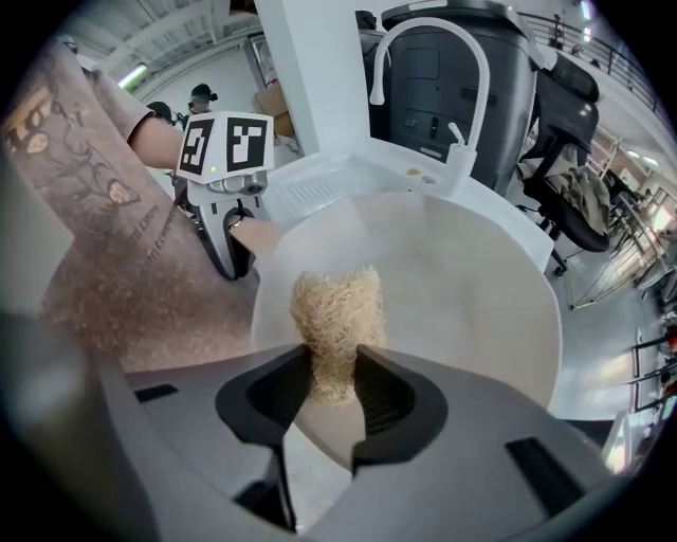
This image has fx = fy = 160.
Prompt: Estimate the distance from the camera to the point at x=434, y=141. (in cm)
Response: ~48.4 cm

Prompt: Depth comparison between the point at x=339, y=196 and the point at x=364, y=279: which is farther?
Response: the point at x=339, y=196

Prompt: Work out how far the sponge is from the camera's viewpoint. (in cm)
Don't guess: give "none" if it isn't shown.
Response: ~9.4 cm

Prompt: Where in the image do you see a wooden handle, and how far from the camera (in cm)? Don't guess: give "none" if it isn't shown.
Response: none

